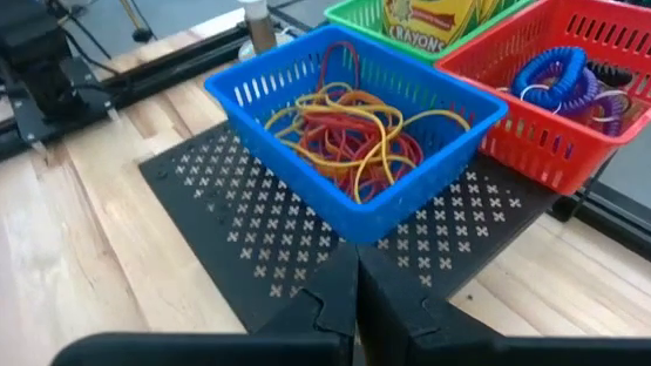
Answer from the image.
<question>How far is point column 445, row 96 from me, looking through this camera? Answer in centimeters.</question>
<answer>Point column 445, row 96 sits about 23.2 cm away.</answer>
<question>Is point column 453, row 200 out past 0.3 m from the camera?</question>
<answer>No.</answer>
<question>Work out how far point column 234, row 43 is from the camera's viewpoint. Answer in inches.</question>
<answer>Approximately 26.6 in.</answer>
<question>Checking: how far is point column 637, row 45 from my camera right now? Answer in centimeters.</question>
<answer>26.9 cm or so.</answer>
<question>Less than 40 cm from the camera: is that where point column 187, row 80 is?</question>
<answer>No.</answer>
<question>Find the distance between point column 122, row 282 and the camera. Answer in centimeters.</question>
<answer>About 37.5 cm.</answer>
